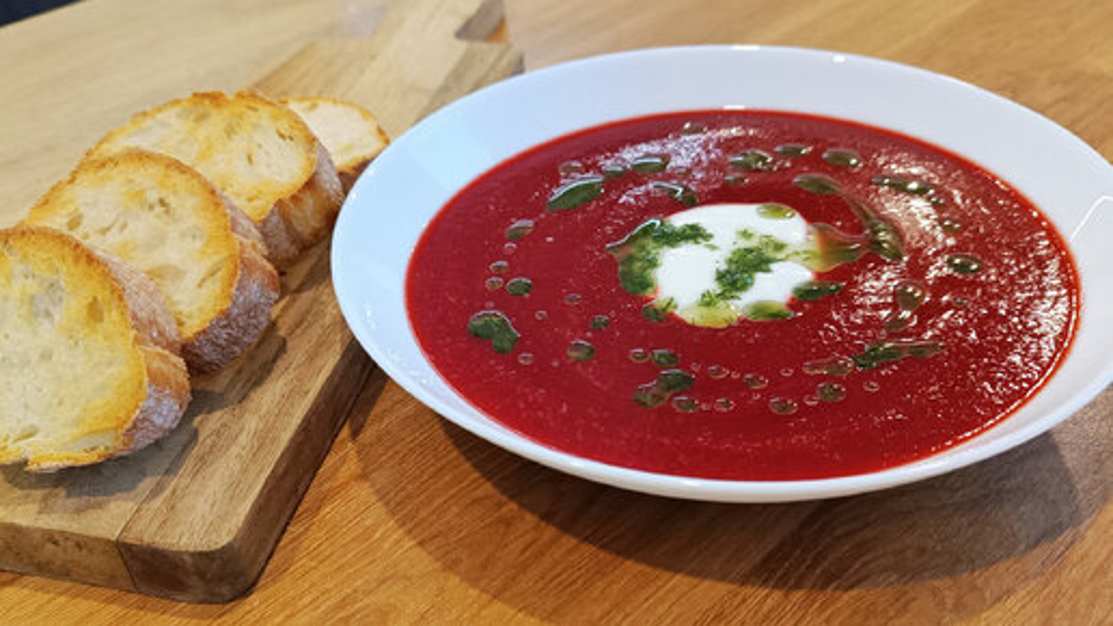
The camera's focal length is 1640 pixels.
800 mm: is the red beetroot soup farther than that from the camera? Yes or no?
no
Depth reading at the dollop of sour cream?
~496 mm
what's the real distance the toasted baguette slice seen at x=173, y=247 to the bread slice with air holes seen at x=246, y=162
~58 mm
